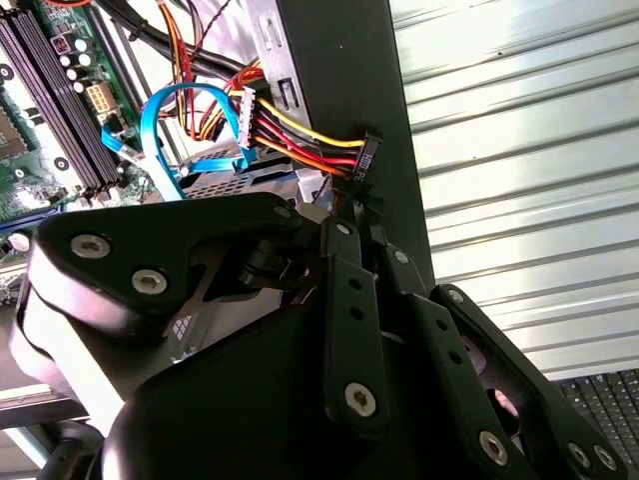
The z-distance from the camera to the spot at pixel (230, 213) is 3.9 inches.
Seen from the camera, of the spot at pixel (184, 233) and the spot at pixel (547, 87) the further one is the spot at pixel (547, 87).
When the spot at pixel (442, 99) and the spot at pixel (84, 280) are compared by camera distance, the farther is the spot at pixel (442, 99).
The distance between the camera and the spot at pixel (284, 335) comes out to 3.2 inches.
The spot at pixel (442, 99) lies at a distance from the spot at pixel (547, 87) of about 3.1 inches.
From the viewpoint of this photo, the spot at pixel (87, 221) is 3.0 inches away.
